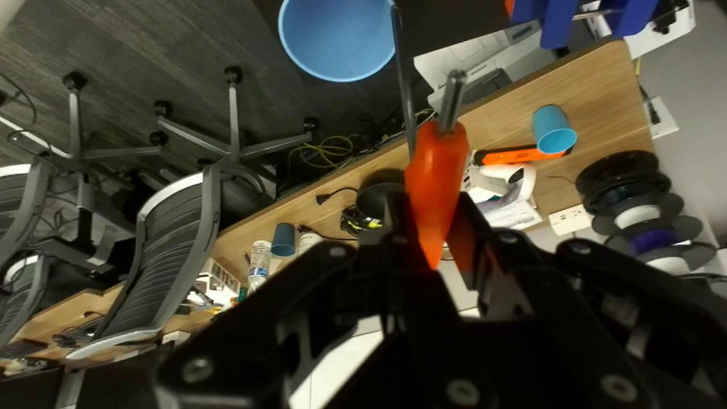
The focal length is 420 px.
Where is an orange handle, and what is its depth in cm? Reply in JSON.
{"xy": [435, 169], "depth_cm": 13.8}
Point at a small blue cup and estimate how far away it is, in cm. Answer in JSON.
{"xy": [556, 137], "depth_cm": 85.1}
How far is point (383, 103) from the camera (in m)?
1.785
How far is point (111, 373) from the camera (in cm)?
242.0
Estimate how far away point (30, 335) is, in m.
2.162
